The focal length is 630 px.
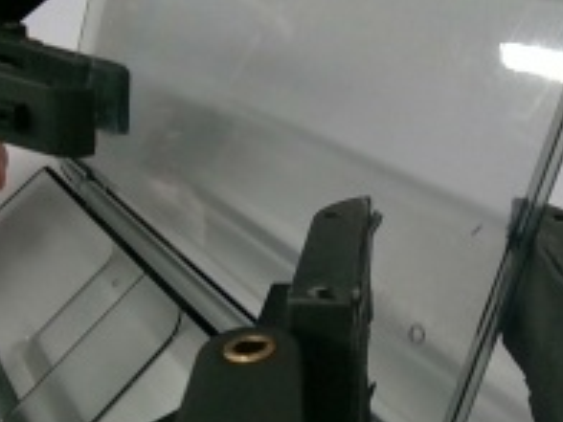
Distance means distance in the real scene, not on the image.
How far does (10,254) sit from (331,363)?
0.26m

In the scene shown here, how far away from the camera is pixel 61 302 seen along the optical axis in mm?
255

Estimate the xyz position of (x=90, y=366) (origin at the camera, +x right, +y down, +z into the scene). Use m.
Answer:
(-0.063, 0.052, 0.222)

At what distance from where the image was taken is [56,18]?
49.4 cm

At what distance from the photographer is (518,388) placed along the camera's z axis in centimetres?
13.9

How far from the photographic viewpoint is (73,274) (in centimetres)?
26.3

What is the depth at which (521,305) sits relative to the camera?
8.6 centimetres

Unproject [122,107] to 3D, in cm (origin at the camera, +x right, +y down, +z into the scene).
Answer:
(-5.1, -3.4, 21.6)

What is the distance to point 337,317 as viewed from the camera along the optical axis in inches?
2.72

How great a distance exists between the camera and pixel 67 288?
259mm

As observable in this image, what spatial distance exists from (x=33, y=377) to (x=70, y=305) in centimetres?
2.8

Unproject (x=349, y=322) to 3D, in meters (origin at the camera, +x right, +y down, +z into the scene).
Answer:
(0.008, 0.012, 0.069)

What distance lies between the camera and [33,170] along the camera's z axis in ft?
1.14

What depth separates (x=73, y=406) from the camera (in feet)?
0.70
